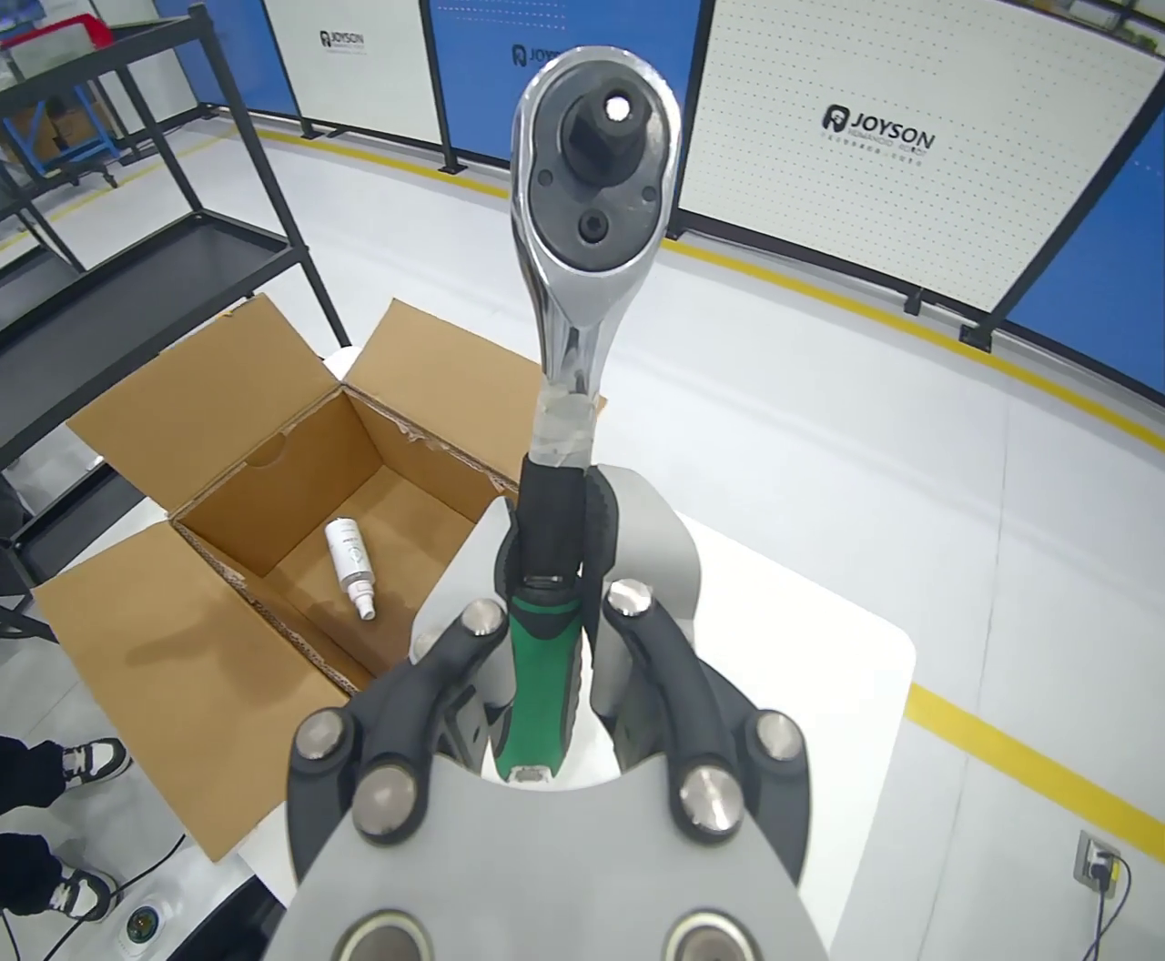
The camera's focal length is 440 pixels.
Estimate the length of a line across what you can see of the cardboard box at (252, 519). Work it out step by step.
Actual size ≈ 44.3 cm
Endpoints: (98, 701), (428, 315)
Size in the image = √((428 - 98)² + (701 - 315)²) = 508 px
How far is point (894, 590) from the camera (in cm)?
117.6
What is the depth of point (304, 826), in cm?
5.9
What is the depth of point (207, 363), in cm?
43.4
